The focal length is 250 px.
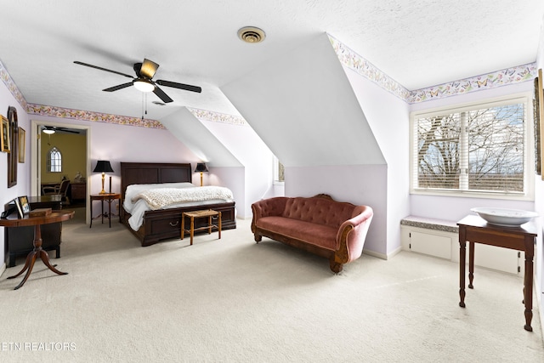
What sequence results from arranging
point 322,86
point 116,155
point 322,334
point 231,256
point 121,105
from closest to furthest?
1. point 322,334
2. point 322,86
3. point 231,256
4. point 121,105
5. point 116,155

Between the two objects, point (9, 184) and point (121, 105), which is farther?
point (121, 105)

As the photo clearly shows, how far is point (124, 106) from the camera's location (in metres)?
5.12

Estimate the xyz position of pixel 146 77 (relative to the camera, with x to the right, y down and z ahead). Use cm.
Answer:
(-152, -126, 300)

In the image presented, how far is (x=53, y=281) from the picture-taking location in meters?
2.62

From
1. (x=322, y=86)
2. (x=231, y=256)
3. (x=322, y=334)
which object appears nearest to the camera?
(x=322, y=334)

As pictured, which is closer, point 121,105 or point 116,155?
point 121,105

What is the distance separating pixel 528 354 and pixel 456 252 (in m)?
1.77

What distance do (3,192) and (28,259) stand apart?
100 cm

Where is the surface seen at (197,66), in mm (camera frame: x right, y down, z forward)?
(-947, -1461, 3150)

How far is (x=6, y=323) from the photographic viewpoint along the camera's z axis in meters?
1.91

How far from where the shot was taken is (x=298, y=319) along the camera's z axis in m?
2.01

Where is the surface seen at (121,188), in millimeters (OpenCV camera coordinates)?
(-3590, 163, 5922)

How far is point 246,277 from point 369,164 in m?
2.25

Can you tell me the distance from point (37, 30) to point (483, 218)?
4409mm

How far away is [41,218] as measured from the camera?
8.34 ft

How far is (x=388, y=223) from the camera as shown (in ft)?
11.1

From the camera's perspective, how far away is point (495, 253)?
294 centimetres

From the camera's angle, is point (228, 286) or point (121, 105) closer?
point (228, 286)

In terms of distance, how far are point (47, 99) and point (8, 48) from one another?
2.39 meters

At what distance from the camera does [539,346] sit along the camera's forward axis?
5.54ft

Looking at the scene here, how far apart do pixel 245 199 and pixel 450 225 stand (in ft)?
13.2

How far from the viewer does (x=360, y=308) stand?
2172 mm
